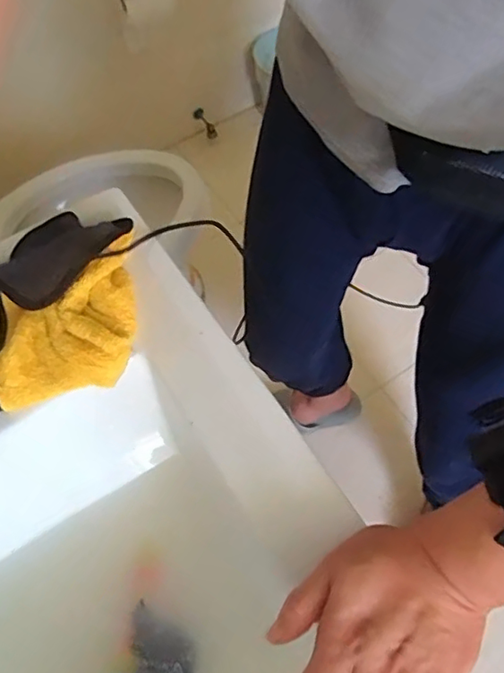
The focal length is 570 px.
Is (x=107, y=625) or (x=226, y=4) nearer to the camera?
(x=107, y=625)

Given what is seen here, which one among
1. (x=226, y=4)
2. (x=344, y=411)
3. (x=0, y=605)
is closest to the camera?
(x=0, y=605)

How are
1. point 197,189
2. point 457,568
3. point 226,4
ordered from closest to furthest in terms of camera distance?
point 457,568, point 197,189, point 226,4

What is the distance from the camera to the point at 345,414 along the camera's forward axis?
132.8cm

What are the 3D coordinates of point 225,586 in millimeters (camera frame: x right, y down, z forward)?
(-24, 221, 513)

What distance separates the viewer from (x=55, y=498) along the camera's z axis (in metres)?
0.56

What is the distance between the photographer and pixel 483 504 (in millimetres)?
336

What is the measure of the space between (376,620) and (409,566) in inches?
1.44

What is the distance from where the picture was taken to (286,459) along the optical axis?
458mm

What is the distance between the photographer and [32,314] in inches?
18.63

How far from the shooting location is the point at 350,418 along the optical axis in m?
1.33

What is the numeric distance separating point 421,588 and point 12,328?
1.206 ft

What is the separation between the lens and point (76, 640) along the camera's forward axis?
0.48 metres

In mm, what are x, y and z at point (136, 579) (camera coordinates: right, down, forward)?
(-102, 214, 508)

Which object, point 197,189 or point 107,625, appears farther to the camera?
point 197,189

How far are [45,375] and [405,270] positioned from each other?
0.62m

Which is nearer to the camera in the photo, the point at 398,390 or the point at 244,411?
the point at 244,411

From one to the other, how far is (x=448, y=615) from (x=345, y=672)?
0.231 feet

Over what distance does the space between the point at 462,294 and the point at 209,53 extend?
1378mm

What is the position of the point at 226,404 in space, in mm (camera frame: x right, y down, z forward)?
(-22, 56, 476)

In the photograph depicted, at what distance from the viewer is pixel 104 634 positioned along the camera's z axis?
0.48 meters

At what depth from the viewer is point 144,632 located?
0.49m

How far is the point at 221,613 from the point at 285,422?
0.608 ft
